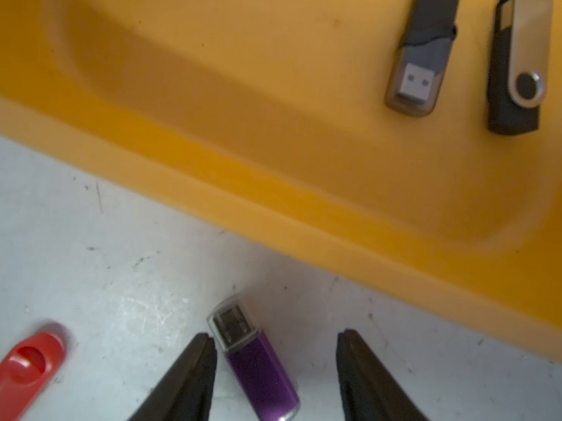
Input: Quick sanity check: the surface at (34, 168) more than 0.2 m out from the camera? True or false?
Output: false
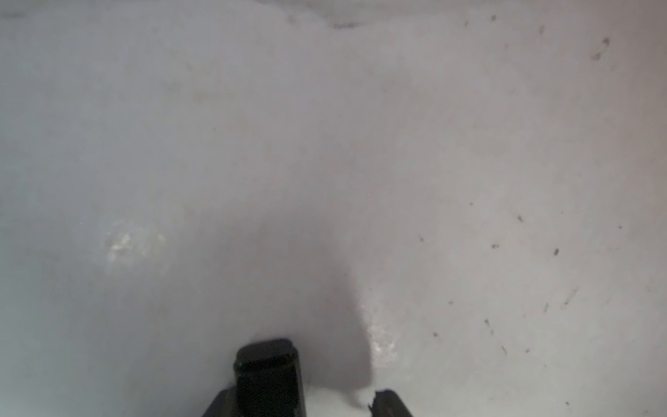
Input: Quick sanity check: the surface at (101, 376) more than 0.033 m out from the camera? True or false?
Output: true
